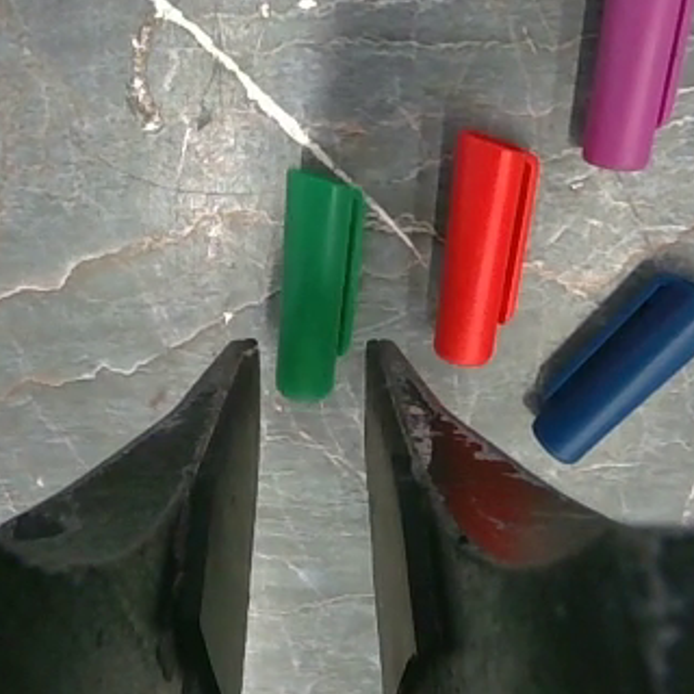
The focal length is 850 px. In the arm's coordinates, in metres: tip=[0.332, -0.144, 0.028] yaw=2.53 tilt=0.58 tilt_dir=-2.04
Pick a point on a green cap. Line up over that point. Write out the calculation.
Green cap: at (322, 252)
Spot straight below the gripper: (313, 346)
Offset right in the image ≈ 0.002 m
Offset up in the image ≈ 0.018 m
Image right, in the arm's axes = (cos(yaw), sin(yaw)) = (cos(2.53), sin(2.53)) = (-0.819, 0.574)
Image up, in the arm's axes = (-sin(yaw), cos(yaw)) = (-0.574, -0.819)
Move = offset right × image right + offset up × image up = 0.002 × (-0.819, 0.574) + 0.018 × (-0.574, -0.819) = (-0.012, -0.014) m
New position = tip + move = (0.332, -0.144) + (-0.012, -0.014) = (0.320, -0.158) m
Distance to move = √((-0.012)² + (-0.014)²) = 0.018 m
Lined up before moving (within 0.02 m)? 0.018 < 0.02, so yes
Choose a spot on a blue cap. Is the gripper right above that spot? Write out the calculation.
Blue cap: at (673, 317)
Spot straight below the gripper: (313, 346)
Offset right in the image ≈ 0.063 m
Offset up in the image ≈ 0.008 m
Image right, in the arm's axes = (cos(yaw), sin(yaw)) = (cos(2.53), sin(2.53)) = (-0.819, 0.574)
Image up, in the arm's axes = (-sin(yaw), cos(yaw)) = (-0.574, -0.819)
Move = offset right × image right + offset up × image up = 0.063 × (-0.819, 0.574) + 0.008 × (-0.574, -0.819) = (-0.056, 0.030) m
New position = tip + move = (0.332, -0.144) + (-0.056, 0.030) = (0.276, -0.114) m
Distance to move = √((-0.056)² + 0.030²) = 0.064 m
Lined up (within 0.02 m)? 0.064 ≥ 0.02, so no
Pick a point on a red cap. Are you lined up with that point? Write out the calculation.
Red cap: at (495, 174)
Spot straight below the gripper: (313, 346)
Offset right in the image ≈ 0.032 m
Offset up in the image ≈ 0.033 m
Image right, in the arm's axes = (cos(yaw), sin(yaw)) = (cos(2.53), sin(2.53)) = (-0.819, 0.574)
Image up, in the arm's axes = (-sin(yaw), cos(yaw)) = (-0.574, -0.819)
Move = offset right × image right + offset up × image up = 0.032 × (-0.819, 0.574) + 0.033 × (-0.574, -0.819) = (-0.045, -0.009) m
New position = tip + move = (0.332, -0.144) + (-0.045, -0.009) = (0.287, -0.153) m
Distance to move = √((-0.045)² + (-0.009)²) = 0.046 m
Lined up (within 0.02 m)? 0.046 ≥ 0.02, so no
